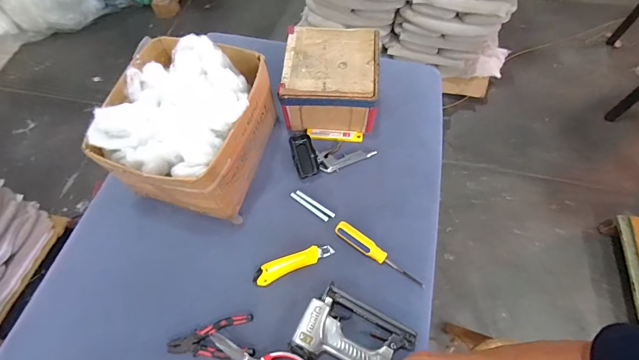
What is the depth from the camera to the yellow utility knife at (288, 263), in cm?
62.7
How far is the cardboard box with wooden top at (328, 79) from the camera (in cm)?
75.6
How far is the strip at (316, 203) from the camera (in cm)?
69.2
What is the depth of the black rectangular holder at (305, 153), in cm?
73.2
